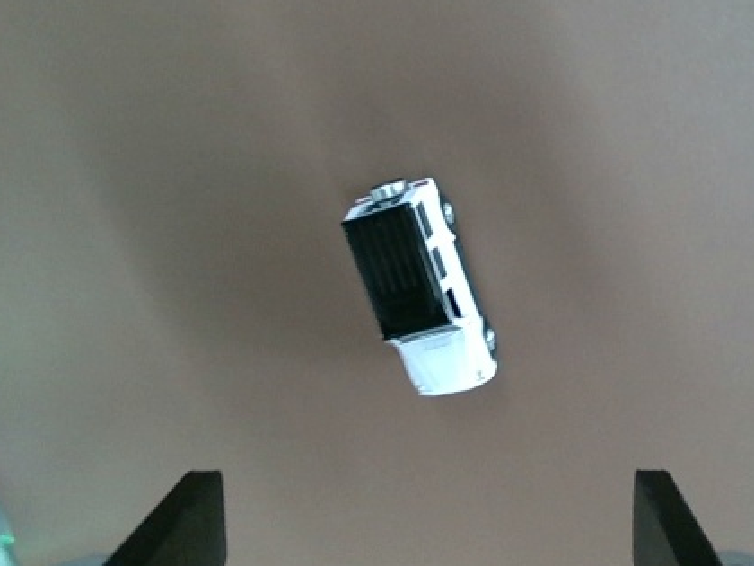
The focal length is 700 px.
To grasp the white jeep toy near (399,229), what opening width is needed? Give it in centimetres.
5.4cm.
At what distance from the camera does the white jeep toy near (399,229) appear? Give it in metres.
0.366m.
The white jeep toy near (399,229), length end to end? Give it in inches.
4.9in.
